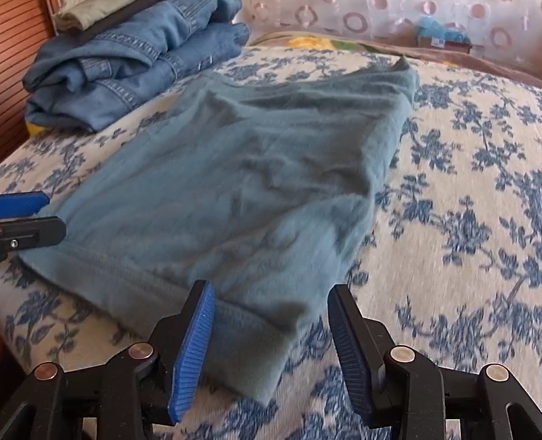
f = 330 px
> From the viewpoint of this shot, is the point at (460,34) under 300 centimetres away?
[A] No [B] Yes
[B] Yes
